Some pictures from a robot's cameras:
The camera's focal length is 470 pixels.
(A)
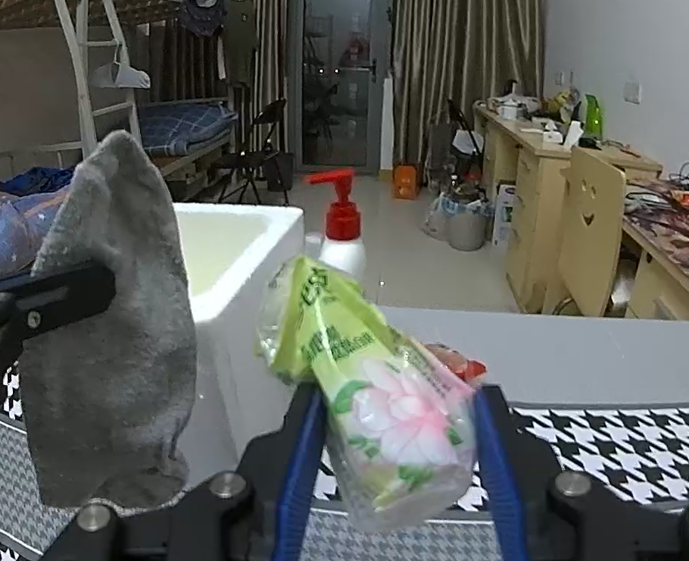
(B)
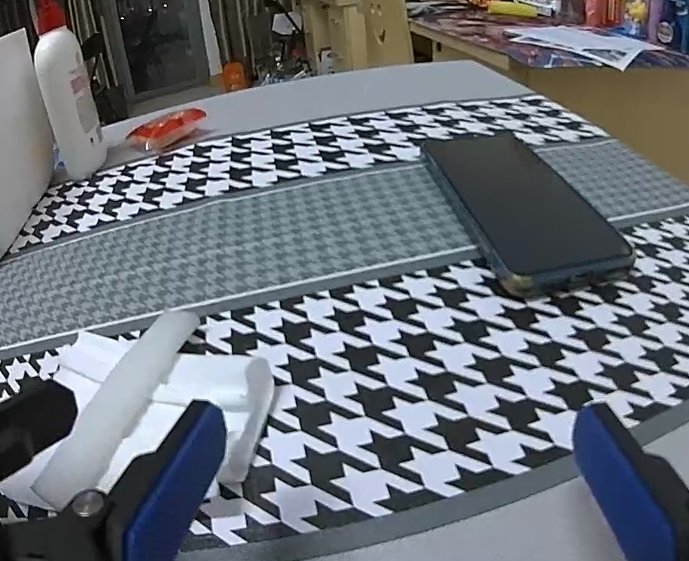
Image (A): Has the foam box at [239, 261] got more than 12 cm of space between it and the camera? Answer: yes
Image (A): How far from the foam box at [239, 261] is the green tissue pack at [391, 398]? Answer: about 20.6 cm
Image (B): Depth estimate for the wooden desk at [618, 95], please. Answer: about 65.4 cm
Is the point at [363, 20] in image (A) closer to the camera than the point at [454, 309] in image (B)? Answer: no
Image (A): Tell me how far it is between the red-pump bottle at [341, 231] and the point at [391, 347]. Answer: about 24.3 cm
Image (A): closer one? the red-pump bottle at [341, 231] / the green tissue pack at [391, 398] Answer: the green tissue pack
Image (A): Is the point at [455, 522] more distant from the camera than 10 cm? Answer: yes
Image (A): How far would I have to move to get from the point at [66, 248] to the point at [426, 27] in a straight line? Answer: about 371.1 cm
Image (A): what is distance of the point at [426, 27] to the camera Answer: about 321.0 cm
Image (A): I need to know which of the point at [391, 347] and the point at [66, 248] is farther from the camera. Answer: the point at [66, 248]
